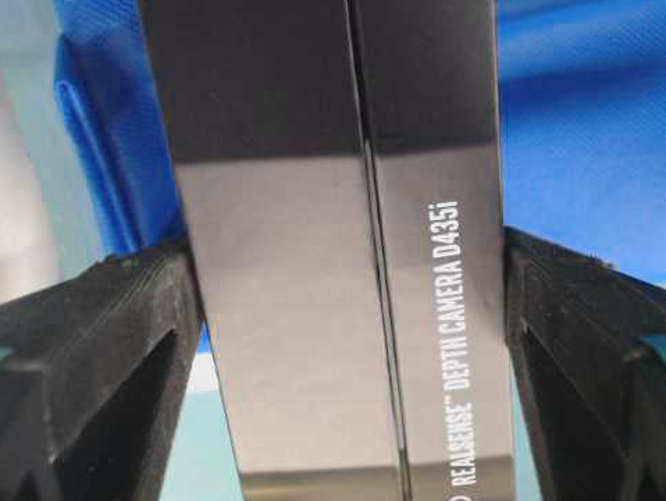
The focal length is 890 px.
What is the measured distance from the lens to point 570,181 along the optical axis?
9.87 inches

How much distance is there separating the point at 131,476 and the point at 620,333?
7.3 cm

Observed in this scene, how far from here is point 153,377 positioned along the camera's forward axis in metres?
0.15

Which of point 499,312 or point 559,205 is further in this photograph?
point 559,205

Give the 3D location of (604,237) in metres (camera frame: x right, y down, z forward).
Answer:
(0.080, -0.004, 0.260)

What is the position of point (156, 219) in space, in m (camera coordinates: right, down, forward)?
(-0.046, -0.008, 0.233)

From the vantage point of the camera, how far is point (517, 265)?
0.15 metres

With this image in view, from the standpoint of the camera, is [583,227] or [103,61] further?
[583,227]

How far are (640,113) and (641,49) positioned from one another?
1.8 cm

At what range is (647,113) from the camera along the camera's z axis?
0.24 m

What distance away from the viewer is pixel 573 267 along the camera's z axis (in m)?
0.13

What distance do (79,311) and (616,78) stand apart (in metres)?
0.17

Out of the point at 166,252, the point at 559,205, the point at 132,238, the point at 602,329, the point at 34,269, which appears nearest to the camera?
the point at 602,329

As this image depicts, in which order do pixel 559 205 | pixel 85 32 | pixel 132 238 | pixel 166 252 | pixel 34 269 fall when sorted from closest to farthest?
pixel 166 252 → pixel 34 269 → pixel 85 32 → pixel 132 238 → pixel 559 205

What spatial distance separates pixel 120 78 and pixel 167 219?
0.04 meters

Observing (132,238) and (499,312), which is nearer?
(499,312)

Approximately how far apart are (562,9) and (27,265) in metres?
0.15

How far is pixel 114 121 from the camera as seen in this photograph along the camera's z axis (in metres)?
0.21

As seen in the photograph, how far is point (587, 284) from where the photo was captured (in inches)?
4.97

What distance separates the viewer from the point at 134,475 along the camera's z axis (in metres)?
0.13

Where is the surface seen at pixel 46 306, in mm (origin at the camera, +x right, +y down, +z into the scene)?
(-38, 8, 119)

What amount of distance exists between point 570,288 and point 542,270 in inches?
0.48

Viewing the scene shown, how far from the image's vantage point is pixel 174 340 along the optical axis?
15.1 centimetres
